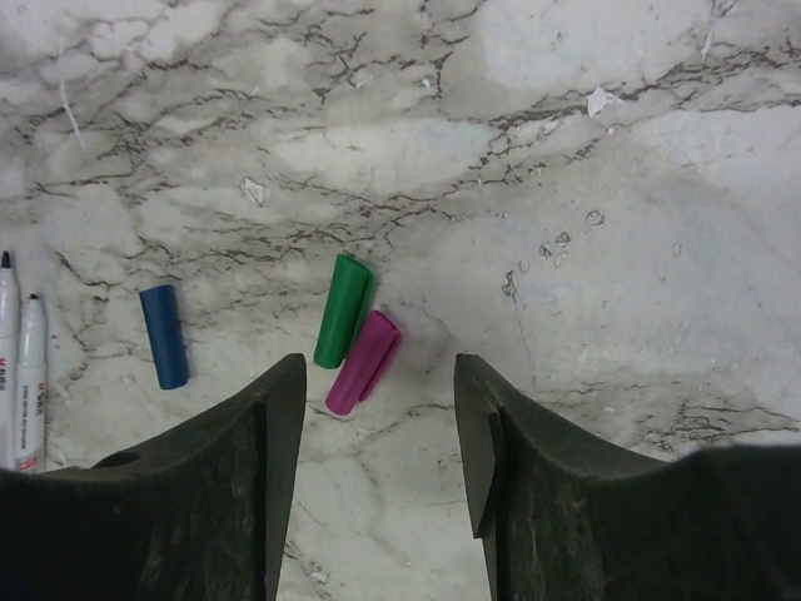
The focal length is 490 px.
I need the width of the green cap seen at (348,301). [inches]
0.6 in
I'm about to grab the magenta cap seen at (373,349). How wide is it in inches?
0.6 in
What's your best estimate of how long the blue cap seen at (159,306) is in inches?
1.6 in
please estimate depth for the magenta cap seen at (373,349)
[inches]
7.0 in
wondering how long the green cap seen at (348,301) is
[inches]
1.6 in
